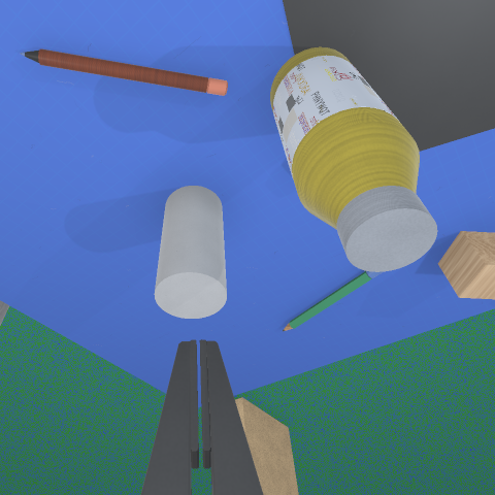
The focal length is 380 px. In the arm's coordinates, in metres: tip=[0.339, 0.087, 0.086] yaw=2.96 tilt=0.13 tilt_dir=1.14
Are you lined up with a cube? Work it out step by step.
Cube: at (484, 265)
Where the gripper would land: (201, 104)
Gap right in the image ≈ 0.206 m
Gap up in the image ≈ -0.105 m
Image right, in the arm's axes = (cos(yaw), sin(yaw)) = (cos(2.96), sin(2.96)) = (-0.984, 0.181)
Image up, in the arm's axes = (-sin(yaw), cos(yaw)) = (-0.181, -0.984)
Move = gap right × image right + gap up × image up = 0.206 × (-0.984, 0.181) + (-0.105) × (-0.181, -0.984) = (-0.184, 0.141) m
Target = tip + move = (0.339, 0.087) + (-0.184, 0.141) = (0.155, 0.228) m
Distance to move = √((-0.184)² + 0.141²) = 0.232 m
Lined up (within 0.02 m)? 0.232 ≥ 0.02, so no
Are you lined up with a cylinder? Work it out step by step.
Cylinder: at (192, 255)
Where the gripper would land: (201, 104)
Gap right in the image ≈ -0.006 m
Gap up in the image ≈ -0.060 m
Image right, in the arm's axes = (cos(yaw), sin(yaw)) = (cos(2.96), sin(2.96)) = (-0.984, 0.181)
Image up, in the arm's axes = (-sin(yaw), cos(yaw)) = (-0.181, -0.984)
Move = gap right × image right + gap up × image up = -0.006 × (-0.984, 0.181) + (-0.060) × (-0.181, -0.984) = (0.017, 0.058) m
Target = tip + move = (0.339, 0.087) + (0.017, 0.058) = (0.356, 0.145) m
Distance to move = √(0.017² + 0.058²) = 0.060 m
Lined up (within 0.02 m)? 0.060 ≥ 0.02, so no
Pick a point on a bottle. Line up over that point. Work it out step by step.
Bottle: at (352, 160)
Where the gripper would land: (201, 104)
Gap right in the image ≈ 0.056 m
Gap up in the image ≈ 0.025 m (measured parallel to the ground, though from here the point appears below the landing spot)
Image right, in the arm's axes = (cos(yaw), sin(yaw)) = (cos(2.96), sin(2.96)) = (-0.984, 0.181)
Image up, in the arm's axes = (-sin(yaw), cos(yaw)) = (-0.181, -0.984)
Move = gap right × image right + gap up × image up = 0.056 × (-0.984, 0.181) + 0.025 × (-0.181, -0.984) = (-0.060, -0.014) m
Target = tip + move = (0.339, 0.087) + (-0.060, -0.014) = (0.279, 0.073) m
Distance to move = √((-0.060)² + (-0.014)²) = 0.062 m
Lined up already (within 0.02 m)? 0.062 ≥ 0.02, so no
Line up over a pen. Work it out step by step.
Pen: at (128, 71)
Where the gripper would land: (201, 104)
Gap right in the image ≈ -0.043 m
Gap up in the image ≈ 0.023 m
Image right, in the arm's axes = (cos(yaw), sin(yaw)) = (cos(2.96), sin(2.96)) = (-0.984, 0.181)
Image up, in the arm's axes = (-sin(yaw), cos(yaw)) = (-0.181, -0.984)
Move = gap right × image right + gap up × image up = -0.043 × (-0.984, 0.181) + 0.023 × (-0.181, -0.984) = (0.038, -0.030) m
Target = tip + move = (0.339, 0.087) + (0.038, -0.030) = (0.377, 0.057) m
Distance to move = √(0.038² + (-0.030)²) = 0.048 m
Lined up already (within 0.02 m)? 0.048 ≥ 0.02, so no
